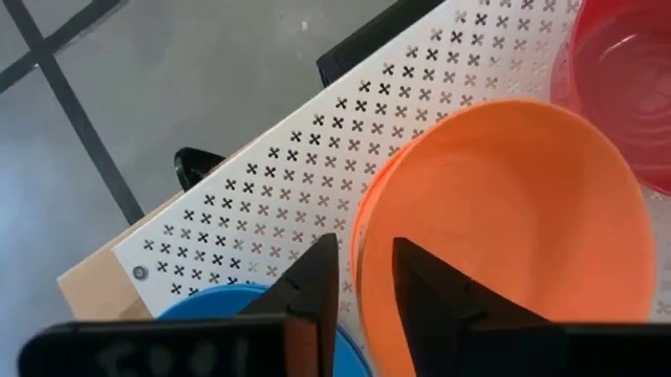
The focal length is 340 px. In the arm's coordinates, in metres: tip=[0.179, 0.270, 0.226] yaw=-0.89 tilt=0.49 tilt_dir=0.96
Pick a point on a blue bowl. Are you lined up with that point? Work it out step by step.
Blue bowl: at (220, 302)
Going straight down, the gripper lands at: (378, 243)
Offset right in the picture: about -0.069 m
Offset up in the picture: about -0.024 m
Picture right, in the arm's axes = (cos(yaw), sin(yaw)) = (cos(-0.89), sin(-0.89)) = (0.629, -0.777)
Picture up, in the arm's axes = (-sin(yaw), cos(yaw)) = (0.777, 0.629)
Move = offset right * picture right + offset up * picture up = -0.069 * (0.629, -0.777) + (-0.024) * (0.777, 0.629) = (-0.062, 0.039) m
Goal = tip + move = (0.179, 0.270) + (-0.062, 0.039) = (0.117, 0.309) m
Distance to move = sqrt((-0.062)^2 + 0.039^2) = 0.073 m
Lined up (within 0.02 m)? 0.073 >= 0.02, so no
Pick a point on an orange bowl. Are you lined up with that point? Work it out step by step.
Orange bowl: at (509, 192)
Going straight down, the gripper lands at: (378, 243)
Offset right in the picture: about 0.061 m
Offset up in the picture: about 0.024 m
Picture right, in the arm's axes = (cos(yaw), sin(yaw)) = (cos(-0.89), sin(-0.89)) = (0.629, -0.777)
Picture up, in the arm's axes = (-sin(yaw), cos(yaw)) = (0.777, 0.629)
Move = offset right * picture right + offset up * picture up = 0.061 * (0.629, -0.777) + 0.024 * (0.777, 0.629) = (0.057, -0.032) m
Goal = tip + move = (0.179, 0.270) + (0.057, -0.032) = (0.236, 0.238) m
Distance to move = sqrt(0.057^2 + (-0.032)^2) = 0.065 m
Lined up (within 0.02 m)? 0.065 >= 0.02, so no
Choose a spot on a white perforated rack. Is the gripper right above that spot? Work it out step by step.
White perforated rack: at (472, 57)
Going straight down, the gripper lands at: (378, 243)
Offset right in the picture: about 0.053 m
Offset up in the picture: about 0.102 m
Picture right, in the arm's axes = (cos(yaw), sin(yaw)) = (cos(-0.89), sin(-0.89)) = (0.629, -0.777)
Picture up, in the arm's axes = (-sin(yaw), cos(yaw)) = (0.777, 0.629)
Move = offset right * picture right + offset up * picture up = 0.053 * (0.629, -0.777) + 0.102 * (0.777, 0.629) = (0.113, 0.023) m
Goal = tip + move = (0.179, 0.270) + (0.113, 0.023) = (0.292, 0.293) m
Distance to move = sqrt(0.113^2 + 0.023^2) = 0.115 m
Lined up (within 0.02 m)? 0.115 >= 0.02, so no
